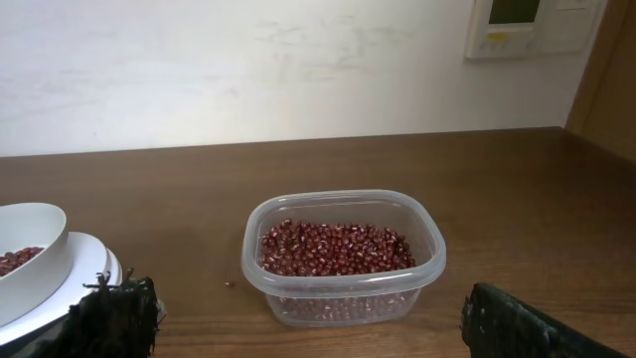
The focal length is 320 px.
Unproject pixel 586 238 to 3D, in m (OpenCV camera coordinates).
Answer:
(0.308, 0.068, 0.362)

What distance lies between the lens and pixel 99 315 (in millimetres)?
70

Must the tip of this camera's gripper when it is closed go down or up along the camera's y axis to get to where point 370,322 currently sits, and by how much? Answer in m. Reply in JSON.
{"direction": "down", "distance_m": 0.086}

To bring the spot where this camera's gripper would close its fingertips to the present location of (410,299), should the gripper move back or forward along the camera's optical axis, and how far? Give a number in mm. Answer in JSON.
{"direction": "forward", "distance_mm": 164}

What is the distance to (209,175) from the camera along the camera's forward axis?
51.5 centimetres

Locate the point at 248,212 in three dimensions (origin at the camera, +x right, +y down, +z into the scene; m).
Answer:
(-0.087, 0.045, 0.425)

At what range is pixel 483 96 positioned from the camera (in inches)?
24.18

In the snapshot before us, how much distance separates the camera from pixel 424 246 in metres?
0.270

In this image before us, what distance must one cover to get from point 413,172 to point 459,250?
178 mm

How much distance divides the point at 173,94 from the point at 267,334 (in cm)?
46.1

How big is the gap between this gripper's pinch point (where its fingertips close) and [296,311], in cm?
17.4

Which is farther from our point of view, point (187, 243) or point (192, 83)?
point (192, 83)

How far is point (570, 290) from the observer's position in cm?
30.0

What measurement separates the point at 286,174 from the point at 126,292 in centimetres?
43.2

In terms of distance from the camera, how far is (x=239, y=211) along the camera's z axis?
42.8 centimetres

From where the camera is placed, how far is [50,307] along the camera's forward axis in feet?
0.824

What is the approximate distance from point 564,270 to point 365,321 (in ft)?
0.715

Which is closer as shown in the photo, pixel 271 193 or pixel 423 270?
pixel 423 270

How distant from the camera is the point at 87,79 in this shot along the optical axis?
547 mm

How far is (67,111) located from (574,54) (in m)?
0.929

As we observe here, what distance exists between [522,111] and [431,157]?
247 millimetres

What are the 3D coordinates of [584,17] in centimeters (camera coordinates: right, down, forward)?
(46.8, -27.9, 55.5)

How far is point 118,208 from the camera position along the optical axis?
0.440m

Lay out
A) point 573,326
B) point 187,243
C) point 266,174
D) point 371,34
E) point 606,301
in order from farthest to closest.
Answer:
point 371,34 → point 266,174 → point 187,243 → point 606,301 → point 573,326

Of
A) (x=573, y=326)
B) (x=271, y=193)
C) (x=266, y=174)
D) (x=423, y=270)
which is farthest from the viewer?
(x=266, y=174)

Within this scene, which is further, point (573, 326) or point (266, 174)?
point (266, 174)

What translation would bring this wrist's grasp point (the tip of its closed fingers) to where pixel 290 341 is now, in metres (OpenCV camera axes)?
(-0.020, 0.100, 0.170)
